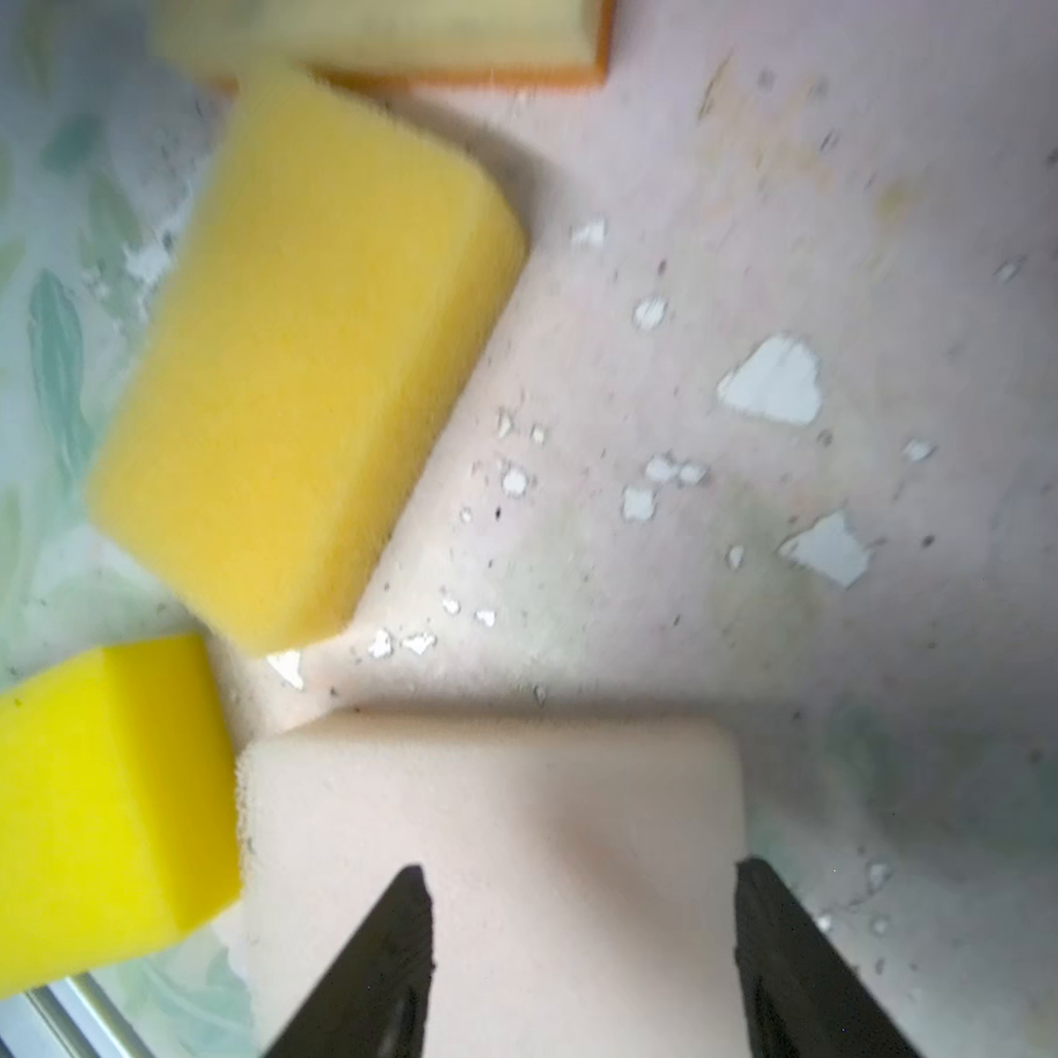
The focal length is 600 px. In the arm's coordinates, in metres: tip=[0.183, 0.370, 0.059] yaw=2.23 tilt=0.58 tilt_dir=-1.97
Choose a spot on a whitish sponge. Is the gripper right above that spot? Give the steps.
Whitish sponge: pixel (493, 796)
Where the gripper would land: (606, 830)
Offset right in the image ~ -0.023 m
Offset up in the image ~ 0.005 m
Image right, in the arm's axes = (cos(yaw), sin(yaw)) = (cos(2.23), sin(2.23)) = (-0.612, 0.790)
Image up, in the arm's axes = (-sin(yaw), cos(yaw)) = (-0.790, -0.612)
Move = offset right * image right + offset up * image up = -0.023 * (-0.612, 0.790) + 0.005 * (-0.790, -0.612) = (0.010, -0.021) m
Target = tip + move = (0.183, 0.370) + (0.010, -0.021) = (0.193, 0.349) m
Distance to move = sqrt(0.010**2 + (-0.021)**2) = 0.023 m
Lined up (within 0.02 m)? 0.023 >= 0.02, so no
